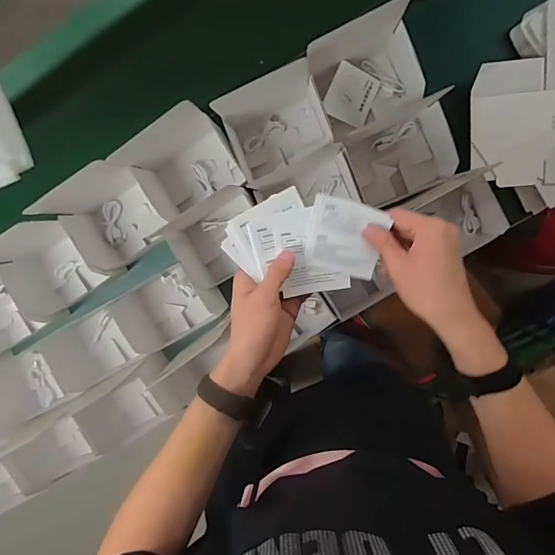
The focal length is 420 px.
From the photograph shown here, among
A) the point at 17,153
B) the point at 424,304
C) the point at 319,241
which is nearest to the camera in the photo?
the point at 17,153

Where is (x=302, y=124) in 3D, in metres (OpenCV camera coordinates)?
(0.043, -0.266, 0.725)

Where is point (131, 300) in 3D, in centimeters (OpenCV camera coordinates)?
(-26.9, 4.3, 77.3)

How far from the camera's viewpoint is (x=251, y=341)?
428mm

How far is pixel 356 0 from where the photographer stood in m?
0.738

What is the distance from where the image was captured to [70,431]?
85.3cm

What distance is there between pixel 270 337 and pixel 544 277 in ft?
4.550

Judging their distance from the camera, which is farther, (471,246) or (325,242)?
(471,246)

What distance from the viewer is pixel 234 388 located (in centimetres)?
43.5

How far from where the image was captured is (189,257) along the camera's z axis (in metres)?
0.727

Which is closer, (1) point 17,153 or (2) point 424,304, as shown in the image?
(1) point 17,153

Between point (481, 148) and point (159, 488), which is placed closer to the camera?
point (159, 488)

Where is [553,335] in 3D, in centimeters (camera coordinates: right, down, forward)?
(74.3, 15.5, 112.5)

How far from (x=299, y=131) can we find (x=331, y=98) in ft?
0.262

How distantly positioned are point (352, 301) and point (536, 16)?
1.763ft

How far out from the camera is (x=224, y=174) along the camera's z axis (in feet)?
2.445

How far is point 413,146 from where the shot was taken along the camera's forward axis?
703 millimetres

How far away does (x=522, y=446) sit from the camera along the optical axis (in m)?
0.421

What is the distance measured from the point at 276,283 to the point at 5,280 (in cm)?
54.4

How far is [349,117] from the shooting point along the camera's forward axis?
69.5 cm

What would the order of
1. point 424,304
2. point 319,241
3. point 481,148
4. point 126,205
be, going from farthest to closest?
point 126,205
point 481,148
point 319,241
point 424,304

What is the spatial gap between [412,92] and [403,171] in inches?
5.15

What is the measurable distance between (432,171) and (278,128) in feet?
0.893
